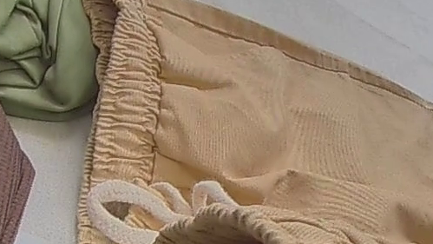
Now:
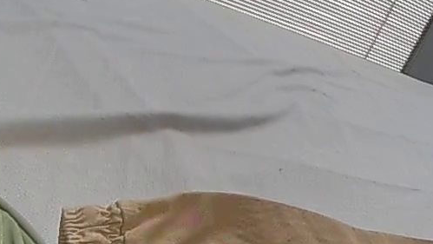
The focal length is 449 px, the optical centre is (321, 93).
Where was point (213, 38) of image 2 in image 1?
out of view
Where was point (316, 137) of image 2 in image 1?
out of view
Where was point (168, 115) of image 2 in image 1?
out of view
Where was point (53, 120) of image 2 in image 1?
out of view
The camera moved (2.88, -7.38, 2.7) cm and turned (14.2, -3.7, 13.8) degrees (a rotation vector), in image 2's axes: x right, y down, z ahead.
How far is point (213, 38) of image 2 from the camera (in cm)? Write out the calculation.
Match in image 1: out of view, so can't triangulate
Estimated depth ≈ 82.3 cm
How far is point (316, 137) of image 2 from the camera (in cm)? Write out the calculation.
Match in image 1: out of view, so can't triangulate
Estimated depth ≈ 64.3 cm
